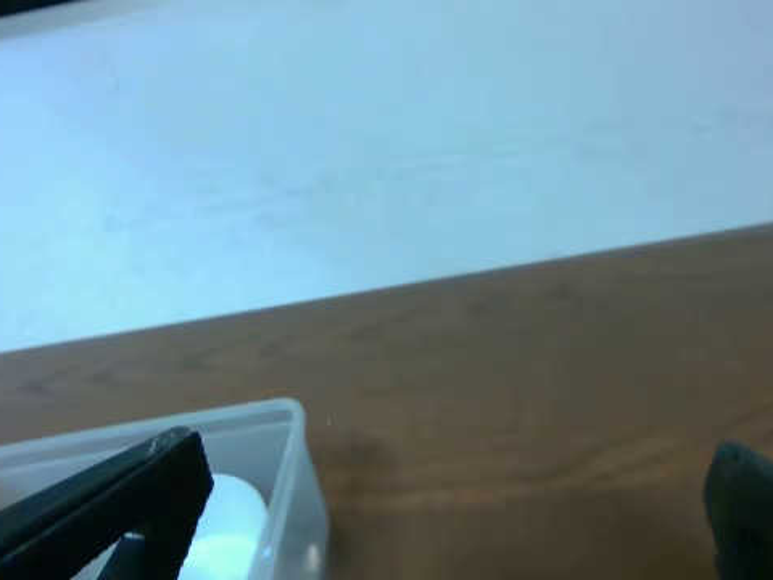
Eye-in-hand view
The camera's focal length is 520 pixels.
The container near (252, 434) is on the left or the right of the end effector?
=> left
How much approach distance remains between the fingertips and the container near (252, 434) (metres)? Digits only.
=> 0.182
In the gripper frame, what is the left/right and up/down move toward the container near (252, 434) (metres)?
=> left 0.123, then down 0.145
